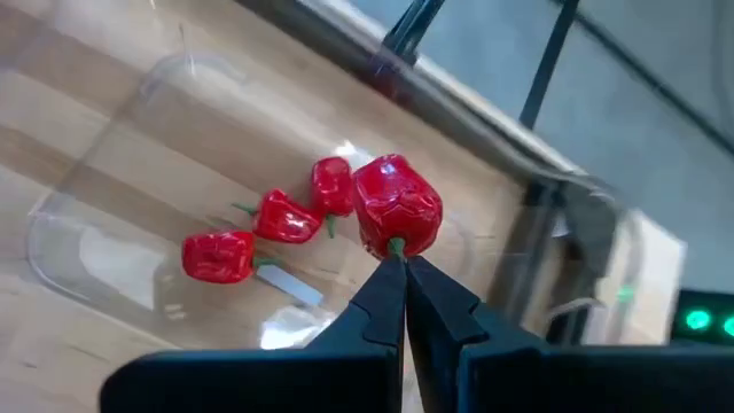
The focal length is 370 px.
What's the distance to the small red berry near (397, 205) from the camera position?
Depth: 12.4 centimeters.
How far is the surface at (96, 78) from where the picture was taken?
About 19.8 centimeters from the camera.
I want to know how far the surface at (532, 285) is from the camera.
Its depth is about 27.2 centimeters.
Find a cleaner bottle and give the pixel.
No cleaner bottle in view, so I can't say.
